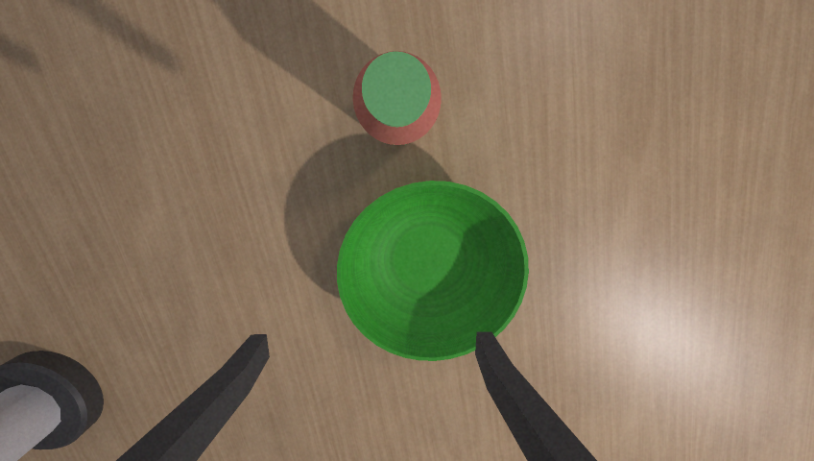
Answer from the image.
Do we move right or left to line up with the bowl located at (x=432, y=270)? Answer in a sentence.
Answer: Relative to my fingers, the bowl is on my right.
Alignment to the bottle, two components please: lateral and vertical. Answer in centimetres. Answer in a sentence.
Answer: The planar move that aligns the end effector with the bottle is 1.0 centimeters to the right and 9.0 centimeters up.
gripper has to go left to reach pixel (x=414, y=259)? Write 1 for yes and 0 for no.
Answer: 0
